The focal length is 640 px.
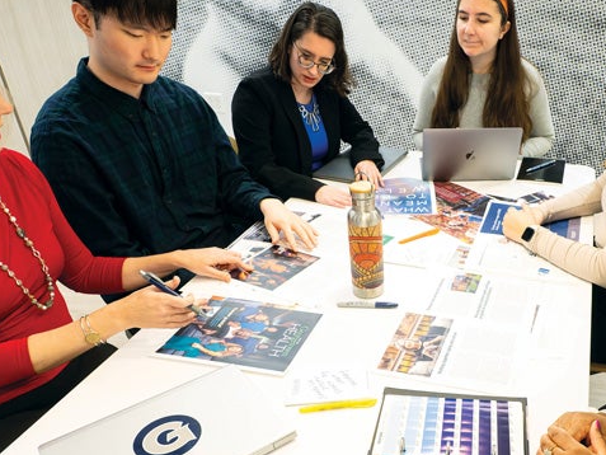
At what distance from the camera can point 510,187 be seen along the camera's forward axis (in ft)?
6.82

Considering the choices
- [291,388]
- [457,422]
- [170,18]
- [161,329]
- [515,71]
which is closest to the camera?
[457,422]

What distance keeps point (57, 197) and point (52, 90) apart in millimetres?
3039

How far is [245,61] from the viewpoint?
4.19 metres

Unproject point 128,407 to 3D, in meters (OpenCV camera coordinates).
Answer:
(-0.29, 0.32, 1.18)

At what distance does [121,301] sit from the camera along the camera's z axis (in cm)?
139

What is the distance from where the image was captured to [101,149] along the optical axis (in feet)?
6.15

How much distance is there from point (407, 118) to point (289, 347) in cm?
279

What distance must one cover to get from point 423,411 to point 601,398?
1417mm

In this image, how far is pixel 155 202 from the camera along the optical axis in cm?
200

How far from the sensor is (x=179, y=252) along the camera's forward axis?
167 centimetres

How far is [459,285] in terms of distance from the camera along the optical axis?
58.0 inches

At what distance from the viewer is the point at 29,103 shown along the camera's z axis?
448cm

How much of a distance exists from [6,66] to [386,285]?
3635 millimetres

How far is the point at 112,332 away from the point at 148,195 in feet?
2.32

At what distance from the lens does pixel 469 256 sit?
161 cm

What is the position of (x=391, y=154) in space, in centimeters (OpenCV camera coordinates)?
(41, -31, 283)

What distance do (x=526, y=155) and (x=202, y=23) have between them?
2.48 m

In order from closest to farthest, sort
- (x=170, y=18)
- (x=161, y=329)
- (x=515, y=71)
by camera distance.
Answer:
(x=161, y=329)
(x=170, y=18)
(x=515, y=71)

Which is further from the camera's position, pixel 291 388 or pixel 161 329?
pixel 161 329

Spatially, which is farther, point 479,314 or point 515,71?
point 515,71

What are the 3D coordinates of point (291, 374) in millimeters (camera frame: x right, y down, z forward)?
(-13, 283, 1229)

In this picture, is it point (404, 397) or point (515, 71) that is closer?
point (404, 397)
